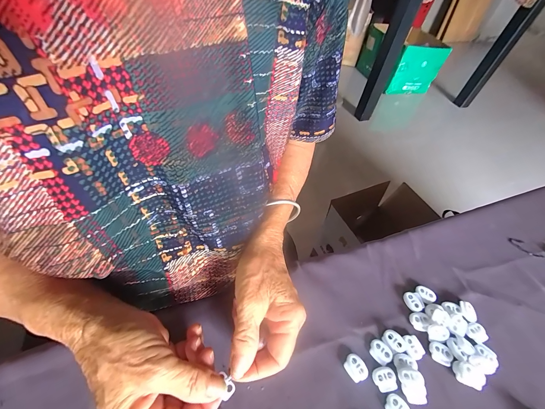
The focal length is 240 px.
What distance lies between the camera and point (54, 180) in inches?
5.74

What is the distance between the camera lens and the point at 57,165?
14.1 centimetres

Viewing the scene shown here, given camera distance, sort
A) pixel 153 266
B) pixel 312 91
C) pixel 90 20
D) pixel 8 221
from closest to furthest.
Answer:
pixel 90 20 < pixel 8 221 < pixel 153 266 < pixel 312 91

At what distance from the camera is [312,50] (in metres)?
0.205

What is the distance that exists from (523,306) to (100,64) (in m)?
0.470

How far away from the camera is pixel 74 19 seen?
4.39 inches

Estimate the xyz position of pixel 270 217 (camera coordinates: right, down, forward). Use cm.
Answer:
(-0.2, 1.3, 25.3)

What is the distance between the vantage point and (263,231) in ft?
0.792

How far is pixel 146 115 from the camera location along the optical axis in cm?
15.4

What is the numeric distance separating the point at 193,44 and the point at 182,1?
0.066 feet

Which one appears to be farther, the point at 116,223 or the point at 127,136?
the point at 116,223

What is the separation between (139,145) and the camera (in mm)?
166

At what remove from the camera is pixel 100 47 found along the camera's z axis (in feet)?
0.401

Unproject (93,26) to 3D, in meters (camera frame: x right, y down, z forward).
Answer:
(-0.085, -0.085, 0.116)

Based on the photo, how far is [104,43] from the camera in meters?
0.122

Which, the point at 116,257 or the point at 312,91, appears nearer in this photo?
the point at 116,257

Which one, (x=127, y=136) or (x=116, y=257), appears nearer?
(x=127, y=136)

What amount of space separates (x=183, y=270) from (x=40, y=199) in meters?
0.127

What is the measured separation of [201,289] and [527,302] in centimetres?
39.4

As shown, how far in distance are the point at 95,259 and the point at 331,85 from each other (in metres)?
0.259

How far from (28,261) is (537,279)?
1.811 feet

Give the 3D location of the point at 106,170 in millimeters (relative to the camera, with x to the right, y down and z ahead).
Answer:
(-109, -22, 160)

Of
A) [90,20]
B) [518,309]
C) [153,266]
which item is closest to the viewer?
[90,20]
